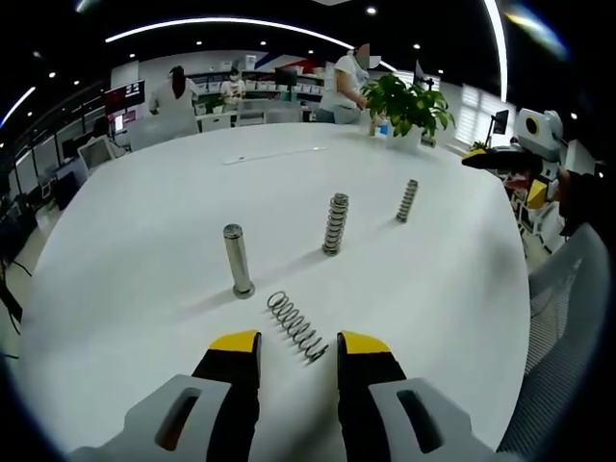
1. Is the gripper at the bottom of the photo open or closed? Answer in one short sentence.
The gripper is open.
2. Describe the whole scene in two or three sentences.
A gripper with yellow-tipped fingers reaches over a white surface holding a few small metal parts, including coil springs and a plain metal pin. A leafy green plant sits toward the far side, and several people are in the room behind it. The room looks like an office or workshop, with a dark ceiling and bright strip lights.
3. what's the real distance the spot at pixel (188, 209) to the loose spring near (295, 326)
~8.3 inches
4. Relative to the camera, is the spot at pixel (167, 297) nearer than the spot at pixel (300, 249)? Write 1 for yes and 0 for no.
1
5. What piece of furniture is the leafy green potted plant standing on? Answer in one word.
Table
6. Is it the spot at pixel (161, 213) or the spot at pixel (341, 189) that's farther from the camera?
the spot at pixel (341, 189)
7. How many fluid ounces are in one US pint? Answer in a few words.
16 fluid ounces
